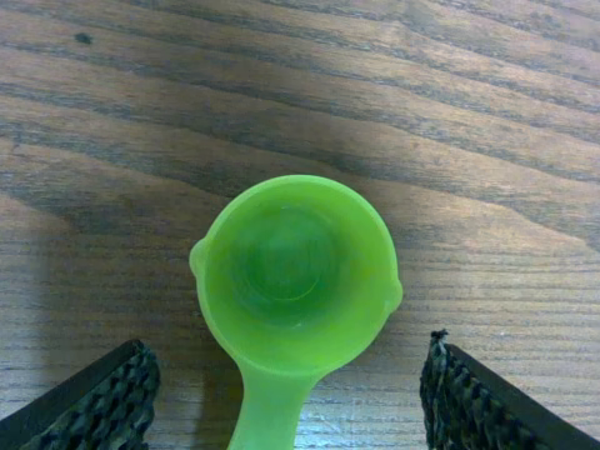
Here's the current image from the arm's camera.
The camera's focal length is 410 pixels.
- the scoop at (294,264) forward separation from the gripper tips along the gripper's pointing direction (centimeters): 2
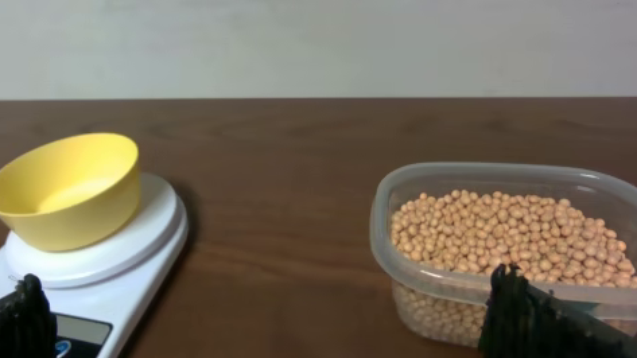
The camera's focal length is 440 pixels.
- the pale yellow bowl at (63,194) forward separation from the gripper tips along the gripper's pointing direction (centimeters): 26
